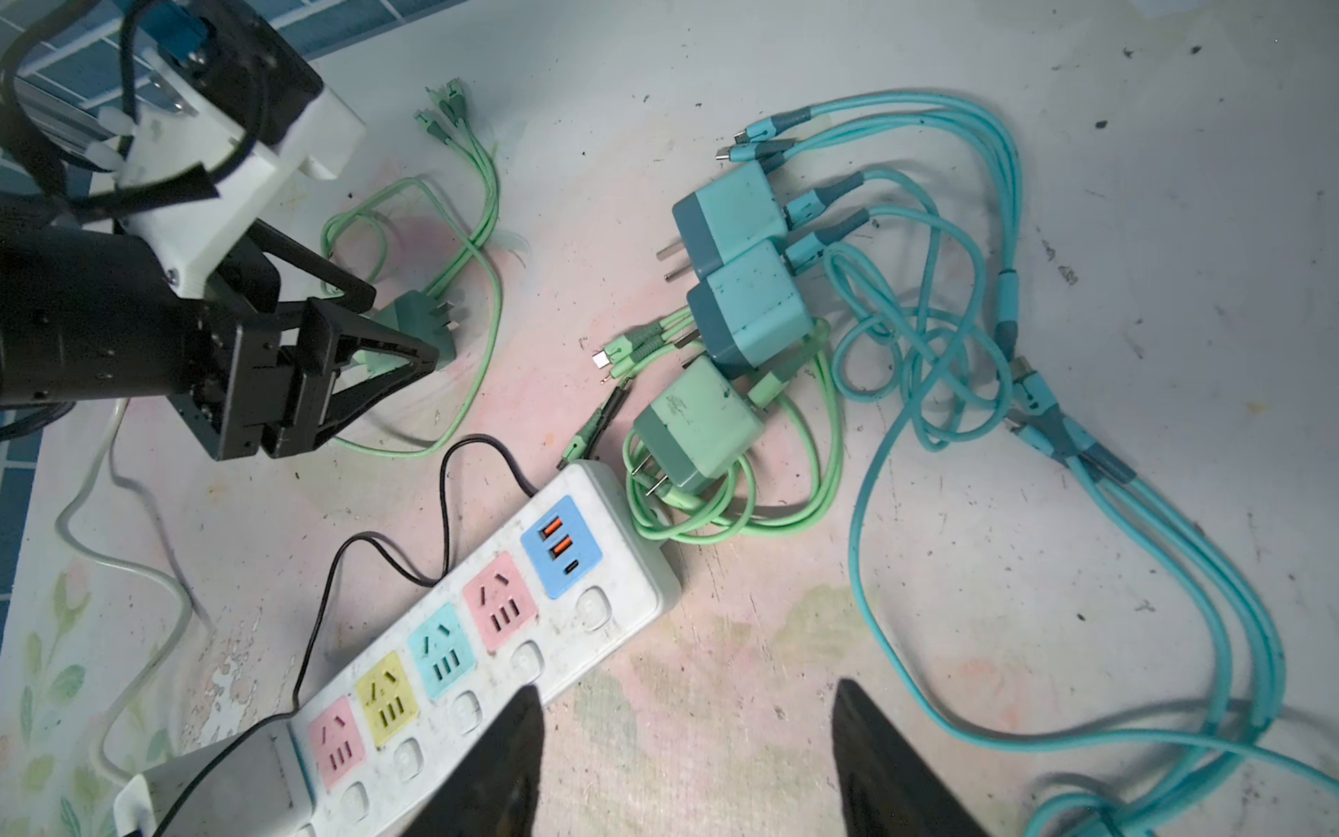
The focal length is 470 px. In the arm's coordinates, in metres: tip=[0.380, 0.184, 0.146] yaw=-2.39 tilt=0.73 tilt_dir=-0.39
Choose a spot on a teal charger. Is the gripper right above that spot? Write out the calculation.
Teal charger: pixel (757, 307)
Going straight down, the gripper lands at: (776, 607)
Offset right in the picture: about 0.003 m
Offset up in the picture: about 0.119 m
Picture right, in the arm's axes = (cos(yaw), sin(yaw)) = (cos(-2.39), sin(-2.39)) = (-0.731, -0.683)
Picture up, in the arm's axes = (-sin(yaw), cos(yaw)) = (0.683, -0.731)
Move = offset right * picture right + offset up * picture up = 0.003 * (-0.731, -0.683) + 0.119 * (0.683, -0.731) = (0.079, -0.089) m
New position = tip + move = (0.380, 0.184) + (0.079, -0.089) = (0.459, 0.095) m
Distance to move = sqrt(0.079^2 + (-0.089)^2) = 0.119 m
Lined up (within 0.02 m)? 0.119 >= 0.02, so no
